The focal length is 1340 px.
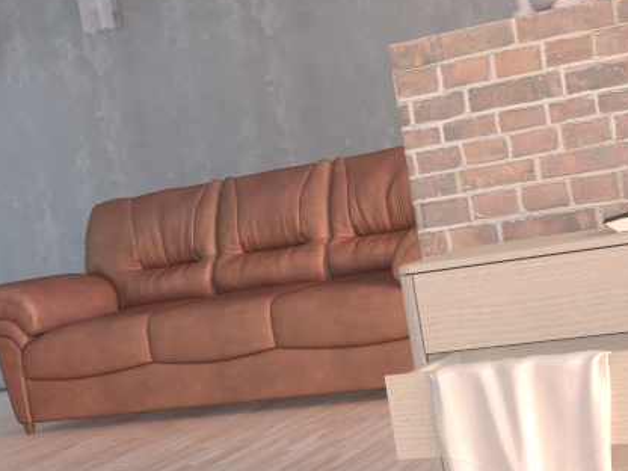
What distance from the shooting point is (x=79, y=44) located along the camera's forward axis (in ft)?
24.4

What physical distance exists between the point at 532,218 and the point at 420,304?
0.48 metres

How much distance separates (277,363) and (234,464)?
102cm

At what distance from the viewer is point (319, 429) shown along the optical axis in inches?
181

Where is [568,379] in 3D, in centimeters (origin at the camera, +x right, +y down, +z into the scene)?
(39, 22, 206)

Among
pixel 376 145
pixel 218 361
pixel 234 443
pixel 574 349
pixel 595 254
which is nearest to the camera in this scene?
pixel 595 254

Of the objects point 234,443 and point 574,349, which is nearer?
point 574,349

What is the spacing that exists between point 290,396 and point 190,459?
832 mm

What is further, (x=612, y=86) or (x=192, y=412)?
(x=192, y=412)

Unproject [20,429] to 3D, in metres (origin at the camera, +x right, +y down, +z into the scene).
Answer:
(-1.31, 0.86, 5.90)

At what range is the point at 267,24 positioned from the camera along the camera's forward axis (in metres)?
6.97

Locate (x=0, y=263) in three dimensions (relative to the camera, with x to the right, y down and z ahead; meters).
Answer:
(-1.83, 0.16, 7.77)

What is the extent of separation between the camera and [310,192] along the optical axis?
5.85m

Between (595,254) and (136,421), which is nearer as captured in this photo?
(595,254)

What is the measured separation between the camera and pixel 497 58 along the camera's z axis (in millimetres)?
2761

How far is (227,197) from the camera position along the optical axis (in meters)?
6.04

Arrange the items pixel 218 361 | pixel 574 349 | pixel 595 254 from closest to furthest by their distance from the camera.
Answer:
pixel 595 254 → pixel 574 349 → pixel 218 361

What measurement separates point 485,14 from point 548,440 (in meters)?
4.65

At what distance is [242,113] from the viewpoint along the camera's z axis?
7063 millimetres

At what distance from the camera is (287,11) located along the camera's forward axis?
22.7 feet

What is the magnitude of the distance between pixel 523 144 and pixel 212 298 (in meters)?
2.94

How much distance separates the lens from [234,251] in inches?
235

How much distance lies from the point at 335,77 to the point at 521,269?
462cm
